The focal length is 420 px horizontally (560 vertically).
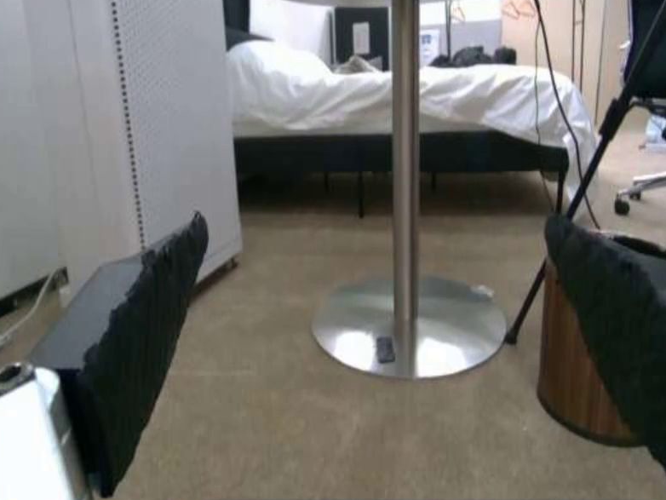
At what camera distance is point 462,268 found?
4.987ft

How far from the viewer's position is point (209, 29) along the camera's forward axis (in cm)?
138.0

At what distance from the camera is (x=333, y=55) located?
5502mm

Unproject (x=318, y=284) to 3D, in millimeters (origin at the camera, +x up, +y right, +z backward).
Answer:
(-91, -47, -1474)

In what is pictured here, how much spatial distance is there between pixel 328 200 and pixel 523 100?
1.17 meters

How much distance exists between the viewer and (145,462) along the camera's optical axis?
82.2cm

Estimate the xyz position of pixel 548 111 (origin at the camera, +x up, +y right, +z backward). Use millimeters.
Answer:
(458, 946, -1773)

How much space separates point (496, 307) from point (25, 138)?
1612mm

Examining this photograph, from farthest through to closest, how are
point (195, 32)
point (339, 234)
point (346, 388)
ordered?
1. point (339, 234)
2. point (195, 32)
3. point (346, 388)

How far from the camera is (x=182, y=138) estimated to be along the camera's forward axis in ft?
4.23

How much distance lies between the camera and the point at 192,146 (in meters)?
1.34

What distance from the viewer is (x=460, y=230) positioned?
188.1cm

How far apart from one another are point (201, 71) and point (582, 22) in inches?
180.61

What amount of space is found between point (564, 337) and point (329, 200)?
6.053 ft

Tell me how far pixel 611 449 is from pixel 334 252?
1138mm

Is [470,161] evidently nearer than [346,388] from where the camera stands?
No

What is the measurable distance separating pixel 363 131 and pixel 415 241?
99.4 centimetres

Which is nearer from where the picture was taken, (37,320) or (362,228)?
(37,320)

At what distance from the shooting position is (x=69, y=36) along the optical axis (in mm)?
1057

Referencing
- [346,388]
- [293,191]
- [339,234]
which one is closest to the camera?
[346,388]

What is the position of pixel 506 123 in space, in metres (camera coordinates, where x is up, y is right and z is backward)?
(0.431, 0.790, -1.845)

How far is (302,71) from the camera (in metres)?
2.12

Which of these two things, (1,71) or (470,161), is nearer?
(1,71)
